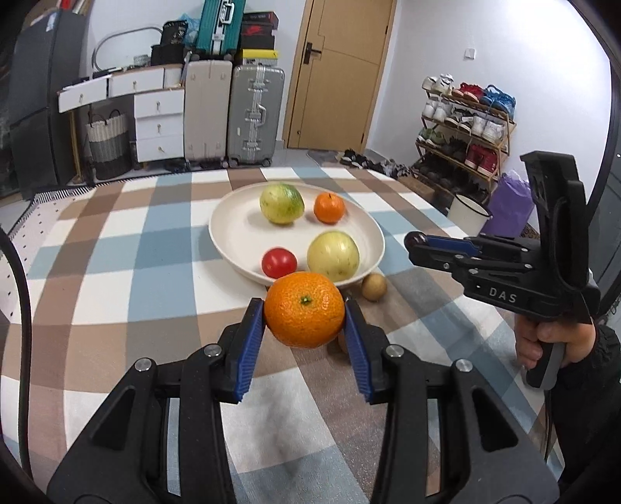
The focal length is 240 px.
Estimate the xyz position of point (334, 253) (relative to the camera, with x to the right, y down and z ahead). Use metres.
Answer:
(0.026, 0.009, 0.197)

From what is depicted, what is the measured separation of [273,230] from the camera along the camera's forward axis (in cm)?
28.2

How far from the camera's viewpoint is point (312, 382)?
14.9 cm

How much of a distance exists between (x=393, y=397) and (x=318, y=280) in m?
0.07

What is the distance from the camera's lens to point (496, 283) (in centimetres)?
11.7

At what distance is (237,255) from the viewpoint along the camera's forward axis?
0.24 metres

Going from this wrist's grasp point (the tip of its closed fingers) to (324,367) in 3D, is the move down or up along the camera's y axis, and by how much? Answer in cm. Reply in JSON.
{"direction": "down", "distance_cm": 5.8}

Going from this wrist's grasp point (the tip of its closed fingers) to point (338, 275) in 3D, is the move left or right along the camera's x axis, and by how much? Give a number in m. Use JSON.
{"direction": "right", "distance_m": 0.029}

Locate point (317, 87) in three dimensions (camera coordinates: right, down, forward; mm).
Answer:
(122, -1405, 1828)

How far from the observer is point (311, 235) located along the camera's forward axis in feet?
0.94

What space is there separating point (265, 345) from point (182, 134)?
1578 mm

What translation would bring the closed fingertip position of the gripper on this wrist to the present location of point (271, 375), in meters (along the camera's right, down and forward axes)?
(-0.023, 0.059, 0.018)

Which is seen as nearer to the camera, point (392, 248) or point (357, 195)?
point (392, 248)

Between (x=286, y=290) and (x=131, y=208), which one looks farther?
(x=131, y=208)

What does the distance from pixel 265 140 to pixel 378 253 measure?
59.12 inches

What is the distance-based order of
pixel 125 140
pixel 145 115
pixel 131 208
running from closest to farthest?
pixel 131 208
pixel 145 115
pixel 125 140

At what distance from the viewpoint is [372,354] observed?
0.255ft

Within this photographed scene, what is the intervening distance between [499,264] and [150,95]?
1694 mm

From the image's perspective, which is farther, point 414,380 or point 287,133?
point 287,133

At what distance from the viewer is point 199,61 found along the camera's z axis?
1.04 meters

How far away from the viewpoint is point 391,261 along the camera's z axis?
277 millimetres

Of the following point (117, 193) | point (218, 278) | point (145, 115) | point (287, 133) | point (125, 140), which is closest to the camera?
point (218, 278)

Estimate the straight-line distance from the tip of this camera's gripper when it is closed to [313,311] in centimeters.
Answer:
2.8

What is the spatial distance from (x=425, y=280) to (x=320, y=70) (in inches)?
85.06

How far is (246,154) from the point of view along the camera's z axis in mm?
1532

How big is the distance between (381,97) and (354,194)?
226.7cm

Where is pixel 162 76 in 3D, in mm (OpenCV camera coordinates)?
(-863, -1017, 999)
